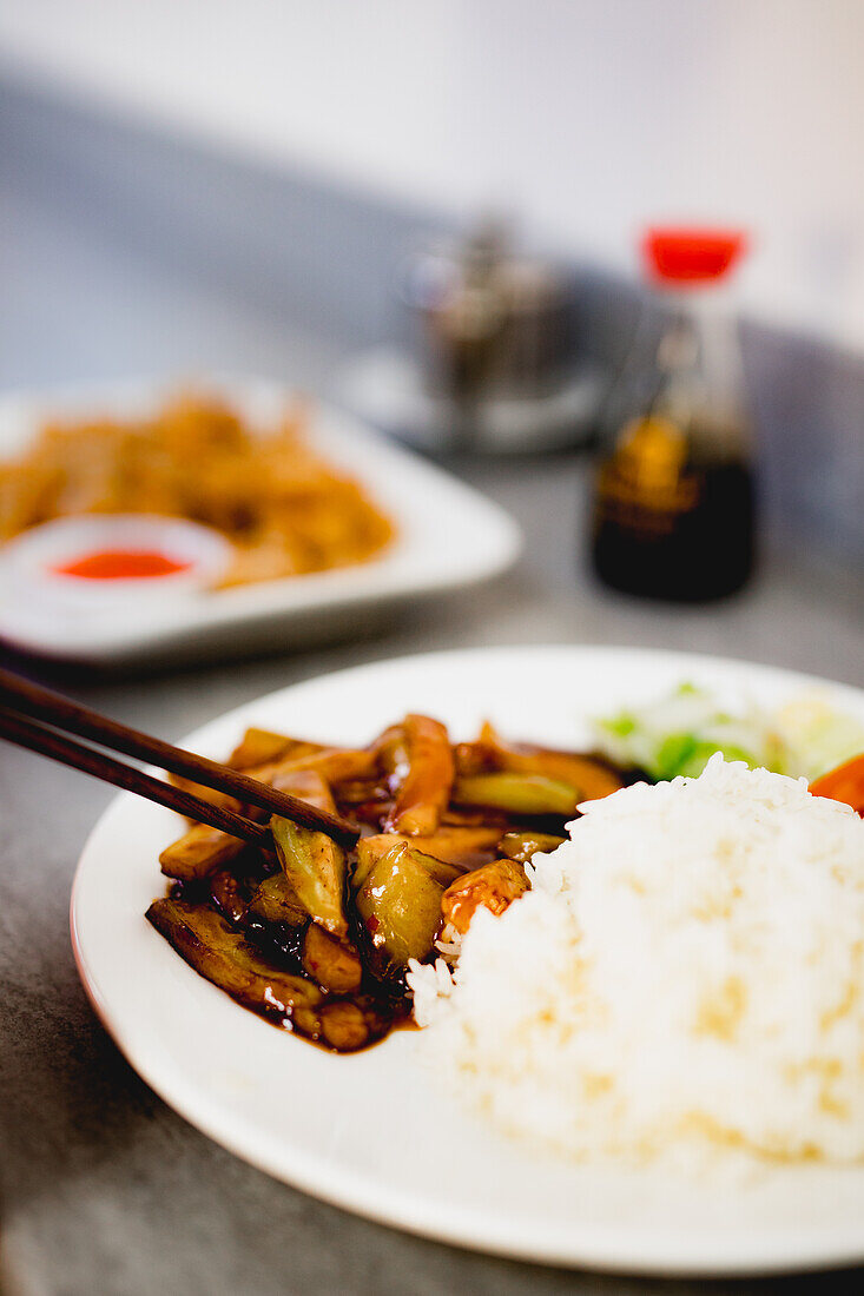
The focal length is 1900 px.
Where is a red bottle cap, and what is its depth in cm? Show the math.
Position in the image: (691, 253)
Edges: (644, 256), (745, 249)
Size in the image = √((745 - 644)² + (256 - 249)²) = 101 px
True size ≈ 3.5 cm
Depth = focal length · true size / size in the image = 1900 · 3.5 / 101 = 65.8 cm
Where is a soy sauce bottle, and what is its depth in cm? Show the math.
Position in the image: (678, 436)
Edges: (670, 599), (691, 231)
Size in the image = √((691 - 670)² + (599 - 231)²) = 369 px
True size ≈ 13.4 cm
Depth = focal length · true size / size in the image = 1900 · 13.4 / 369 = 69.0 cm
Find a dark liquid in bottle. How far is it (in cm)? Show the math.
Position in the image: (674, 531)
Edges: (593, 540), (752, 523)
Size in the image = √((752 - 593)² + (540 - 523)²) = 160 px
True size ≈ 5.9 cm
Depth = focal length · true size / size in the image = 1900 · 5.9 / 160 = 70.1 cm
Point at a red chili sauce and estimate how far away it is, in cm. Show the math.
Position in the image: (123, 566)
Edges: (53, 568), (191, 564)
Size in the image = √((191 - 53)² + (568 - 564)²) = 138 px
True size ≈ 5.0 cm
Depth = focal length · true size / size in the image = 1900 · 5.0 / 138 = 68.8 cm
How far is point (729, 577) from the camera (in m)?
0.711
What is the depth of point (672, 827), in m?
0.479
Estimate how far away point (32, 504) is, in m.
0.733
